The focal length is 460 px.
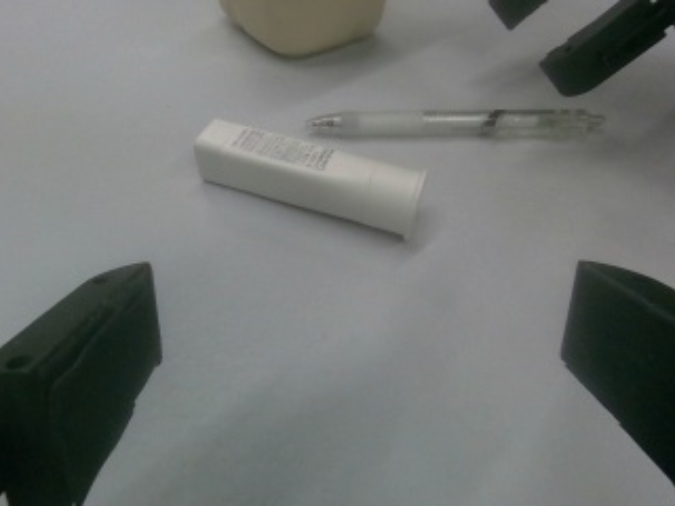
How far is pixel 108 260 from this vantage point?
15.9cm

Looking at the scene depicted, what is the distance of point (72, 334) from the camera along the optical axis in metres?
0.064

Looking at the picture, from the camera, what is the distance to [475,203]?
0.642 ft

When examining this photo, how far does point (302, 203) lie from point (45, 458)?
130mm

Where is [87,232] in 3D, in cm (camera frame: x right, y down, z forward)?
(-9.3, -0.7, 16.6)

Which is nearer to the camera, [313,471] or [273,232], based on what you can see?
[313,471]

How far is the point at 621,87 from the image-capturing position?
0.269 meters

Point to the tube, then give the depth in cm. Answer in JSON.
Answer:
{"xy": [309, 176], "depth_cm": 16.8}

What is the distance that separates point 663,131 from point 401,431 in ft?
0.720

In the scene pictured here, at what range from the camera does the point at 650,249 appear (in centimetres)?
18.8

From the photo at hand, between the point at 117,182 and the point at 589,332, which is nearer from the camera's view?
the point at 589,332

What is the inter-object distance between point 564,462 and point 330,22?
0.744ft

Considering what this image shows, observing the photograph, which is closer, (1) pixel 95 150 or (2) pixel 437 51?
(1) pixel 95 150

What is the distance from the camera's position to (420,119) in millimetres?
230

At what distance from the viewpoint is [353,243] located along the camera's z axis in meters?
0.175

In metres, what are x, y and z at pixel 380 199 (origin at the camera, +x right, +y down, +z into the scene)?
(0.015, -0.019, 0.165)

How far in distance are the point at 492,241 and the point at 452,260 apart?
0.021 m

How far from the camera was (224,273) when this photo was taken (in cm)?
16.1
